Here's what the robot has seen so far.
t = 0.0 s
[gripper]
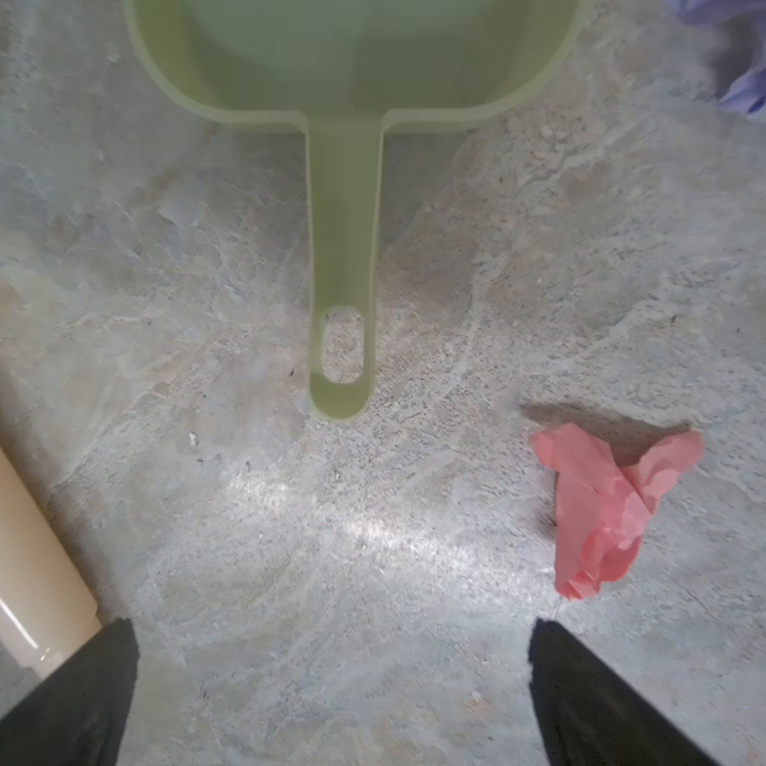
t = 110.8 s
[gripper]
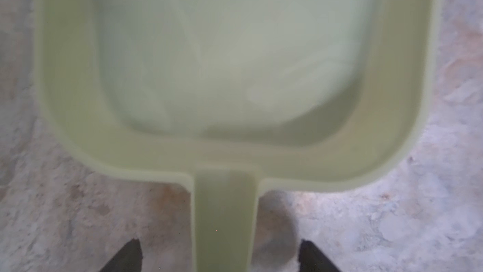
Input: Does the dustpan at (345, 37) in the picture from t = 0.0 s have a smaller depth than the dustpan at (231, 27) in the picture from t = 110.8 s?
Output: no
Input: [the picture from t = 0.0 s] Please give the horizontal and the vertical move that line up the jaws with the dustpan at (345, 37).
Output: right: 0.6 cm, up: 11.4 cm
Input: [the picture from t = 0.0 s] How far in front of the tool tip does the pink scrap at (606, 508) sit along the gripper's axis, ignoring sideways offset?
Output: 5.2 cm
